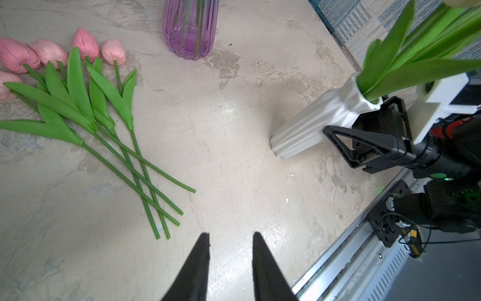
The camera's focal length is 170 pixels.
If the image were spun half a turn in its own plane, would the bloom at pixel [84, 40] lie to the right or left of the white vase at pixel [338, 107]?

right

Scrolling through this picture from its upper end, which of the bloom or the white vase do you come across first?

the bloom

Of left or right, which half of the picture lacks the white vase?

left

Which side of the bloom do I nudge, right or left, so it ends up farther from the middle of the image?

right

